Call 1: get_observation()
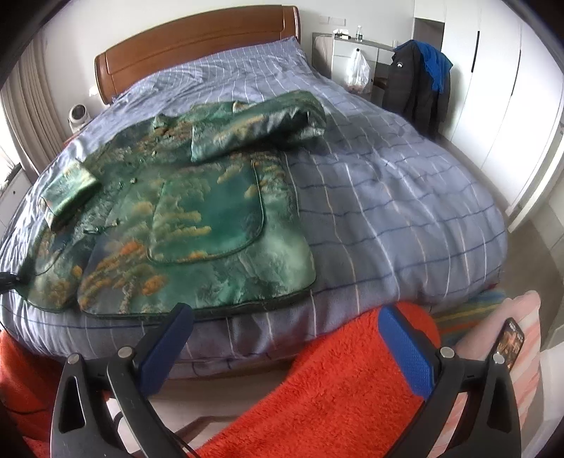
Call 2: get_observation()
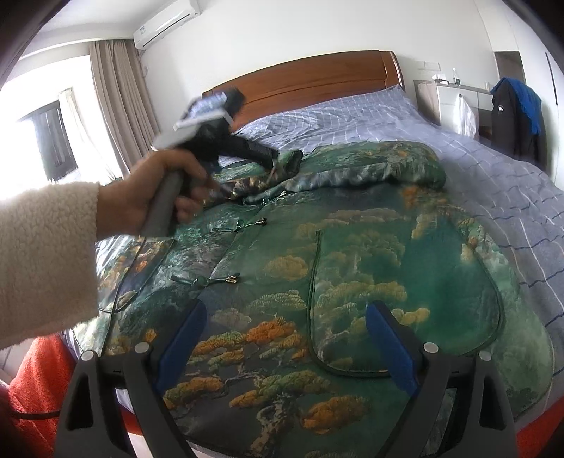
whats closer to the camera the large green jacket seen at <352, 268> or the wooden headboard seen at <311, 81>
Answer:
The large green jacket, it seems.
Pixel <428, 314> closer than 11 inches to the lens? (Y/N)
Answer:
Y.
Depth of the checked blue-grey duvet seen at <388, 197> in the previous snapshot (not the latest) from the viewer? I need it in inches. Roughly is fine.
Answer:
Depth: 11 inches.
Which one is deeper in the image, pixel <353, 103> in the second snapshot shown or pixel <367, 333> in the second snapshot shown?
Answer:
It's pixel <353, 103> in the second snapshot shown.
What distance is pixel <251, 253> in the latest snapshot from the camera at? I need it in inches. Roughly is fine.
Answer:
Around 8 inches.
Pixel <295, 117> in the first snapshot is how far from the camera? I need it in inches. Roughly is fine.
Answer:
Depth: 11 inches.
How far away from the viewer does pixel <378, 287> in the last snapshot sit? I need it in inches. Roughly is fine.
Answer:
Maybe 5 inches.
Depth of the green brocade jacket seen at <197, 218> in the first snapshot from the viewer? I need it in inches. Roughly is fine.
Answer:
The camera is 9 inches from the green brocade jacket seen at <197, 218> in the first snapshot.
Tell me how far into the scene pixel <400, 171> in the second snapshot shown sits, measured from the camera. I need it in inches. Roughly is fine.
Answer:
I'd say 10 inches.
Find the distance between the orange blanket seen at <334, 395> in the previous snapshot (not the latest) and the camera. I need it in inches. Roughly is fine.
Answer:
It's 6 inches away.
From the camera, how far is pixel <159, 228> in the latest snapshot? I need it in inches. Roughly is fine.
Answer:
Depth: 7 inches.
